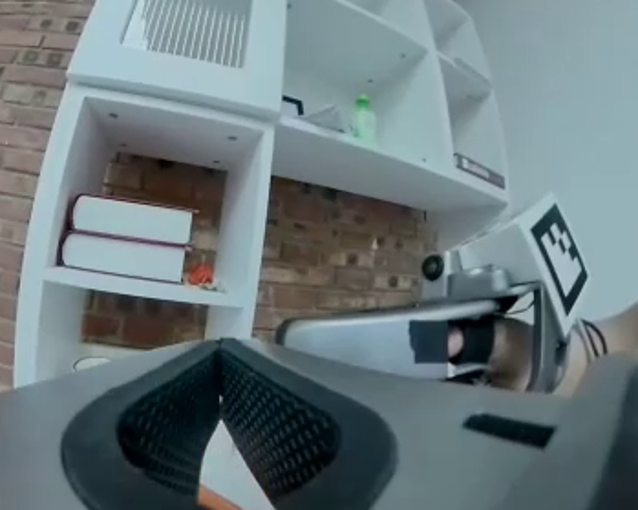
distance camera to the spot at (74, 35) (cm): 37.7
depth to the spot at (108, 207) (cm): 28.2
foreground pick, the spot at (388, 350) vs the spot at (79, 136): spot at (388, 350)
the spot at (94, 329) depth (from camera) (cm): 47.6
